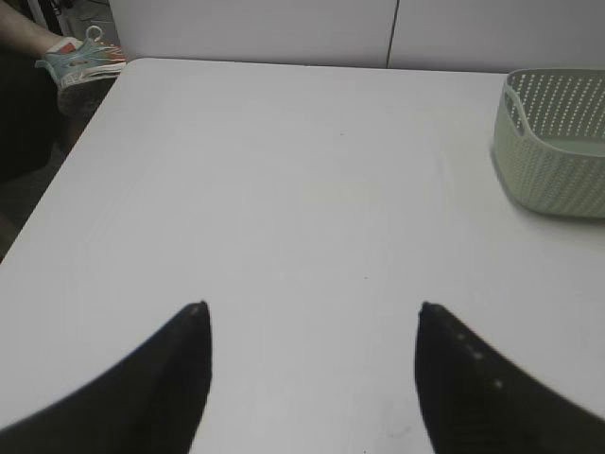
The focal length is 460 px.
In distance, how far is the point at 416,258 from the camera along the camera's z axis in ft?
1.427

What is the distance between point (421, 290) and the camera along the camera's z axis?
0.410 m

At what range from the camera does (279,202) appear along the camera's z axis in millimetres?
485

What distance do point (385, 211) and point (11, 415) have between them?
0.358m

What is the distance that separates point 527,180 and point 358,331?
0.231 m

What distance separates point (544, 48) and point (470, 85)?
0.160 metres

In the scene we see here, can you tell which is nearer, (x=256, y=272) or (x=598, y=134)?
(x=256, y=272)

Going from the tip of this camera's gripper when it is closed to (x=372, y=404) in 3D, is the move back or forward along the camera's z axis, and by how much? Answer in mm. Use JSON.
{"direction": "forward", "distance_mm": 222}

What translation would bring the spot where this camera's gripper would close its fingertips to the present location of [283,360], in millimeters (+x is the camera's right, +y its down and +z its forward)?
(-18, 82, 246)

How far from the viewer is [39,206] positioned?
0.475 meters

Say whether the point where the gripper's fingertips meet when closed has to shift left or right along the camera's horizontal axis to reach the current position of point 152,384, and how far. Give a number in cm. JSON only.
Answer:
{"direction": "left", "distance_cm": 2.9}

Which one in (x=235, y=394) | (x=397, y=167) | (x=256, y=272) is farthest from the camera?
(x=397, y=167)

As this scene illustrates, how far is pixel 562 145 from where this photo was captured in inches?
22.61

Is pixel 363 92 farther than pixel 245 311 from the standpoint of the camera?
Yes

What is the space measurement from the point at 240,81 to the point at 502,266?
418 millimetres

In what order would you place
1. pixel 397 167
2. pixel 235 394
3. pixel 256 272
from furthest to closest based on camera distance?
1. pixel 397 167
2. pixel 256 272
3. pixel 235 394

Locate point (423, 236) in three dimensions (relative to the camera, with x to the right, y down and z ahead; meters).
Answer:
(0.117, 0.025, 0.454)

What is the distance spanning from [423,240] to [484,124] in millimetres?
218

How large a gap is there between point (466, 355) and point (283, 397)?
28.2 centimetres

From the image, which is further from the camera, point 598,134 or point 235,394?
point 598,134

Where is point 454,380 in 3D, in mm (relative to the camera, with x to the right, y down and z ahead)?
(30, 33, 93)

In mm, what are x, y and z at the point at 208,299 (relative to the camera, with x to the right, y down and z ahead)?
(-82, 76, 404)

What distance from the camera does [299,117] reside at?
59.0cm

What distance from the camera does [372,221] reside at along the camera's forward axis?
0.467m

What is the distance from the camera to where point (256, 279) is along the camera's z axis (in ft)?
1.371

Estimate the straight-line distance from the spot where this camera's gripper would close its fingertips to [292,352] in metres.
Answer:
0.262

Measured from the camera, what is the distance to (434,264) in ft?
1.410
